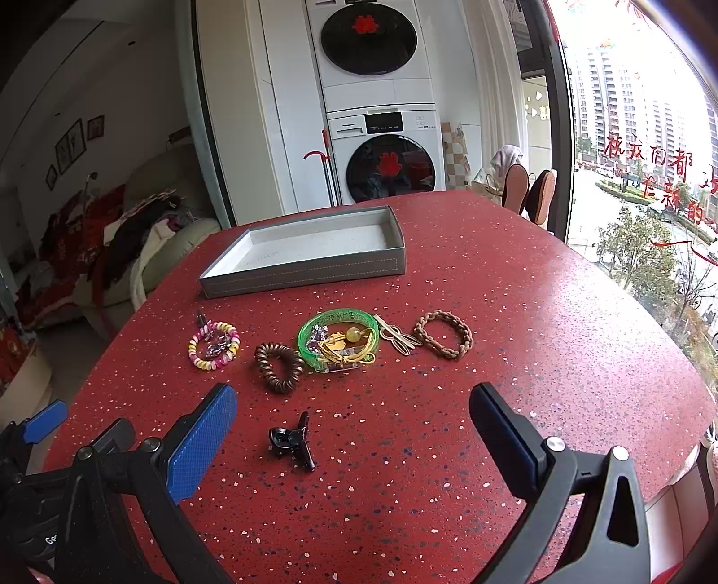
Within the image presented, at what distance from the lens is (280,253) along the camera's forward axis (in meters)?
0.457

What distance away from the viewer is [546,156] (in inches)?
46.12

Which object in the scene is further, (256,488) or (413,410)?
(413,410)

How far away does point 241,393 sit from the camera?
0.218 meters

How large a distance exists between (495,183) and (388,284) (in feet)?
3.432

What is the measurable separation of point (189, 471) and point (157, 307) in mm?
447

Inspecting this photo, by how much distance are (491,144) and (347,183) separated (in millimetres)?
815

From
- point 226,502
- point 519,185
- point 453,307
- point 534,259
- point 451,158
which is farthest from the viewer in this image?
point 451,158

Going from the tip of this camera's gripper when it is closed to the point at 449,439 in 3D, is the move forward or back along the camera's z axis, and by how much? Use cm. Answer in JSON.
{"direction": "forward", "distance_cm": 2.8}

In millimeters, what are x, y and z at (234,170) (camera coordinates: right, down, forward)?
(-558, -647, 1113)

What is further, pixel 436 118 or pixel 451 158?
pixel 451 158

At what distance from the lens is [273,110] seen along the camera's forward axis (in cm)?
113.1

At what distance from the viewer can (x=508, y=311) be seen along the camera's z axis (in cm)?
24.9

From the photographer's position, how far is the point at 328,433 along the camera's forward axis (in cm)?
17.7

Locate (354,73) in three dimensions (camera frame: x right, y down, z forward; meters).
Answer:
(0.015, -1.210, 1.047)

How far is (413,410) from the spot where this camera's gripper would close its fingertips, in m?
0.077

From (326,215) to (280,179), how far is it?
89.4 cm

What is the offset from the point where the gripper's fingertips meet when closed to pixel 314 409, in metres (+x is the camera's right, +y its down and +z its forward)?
(-0.029, 0.040, 0.068)

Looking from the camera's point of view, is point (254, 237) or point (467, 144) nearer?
point (254, 237)

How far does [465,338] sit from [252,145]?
4.098ft

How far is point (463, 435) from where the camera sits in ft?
0.516

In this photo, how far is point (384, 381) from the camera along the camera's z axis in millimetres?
209

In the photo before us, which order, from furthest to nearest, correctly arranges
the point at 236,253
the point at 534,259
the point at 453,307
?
the point at 236,253 > the point at 534,259 > the point at 453,307

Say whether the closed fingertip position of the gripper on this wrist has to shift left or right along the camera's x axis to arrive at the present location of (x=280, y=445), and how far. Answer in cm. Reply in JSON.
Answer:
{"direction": "left", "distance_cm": 4.6}

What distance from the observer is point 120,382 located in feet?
0.816

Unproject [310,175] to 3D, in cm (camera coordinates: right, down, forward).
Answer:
(-22.9, -74.2, 142.3)

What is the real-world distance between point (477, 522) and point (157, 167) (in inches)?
82.44
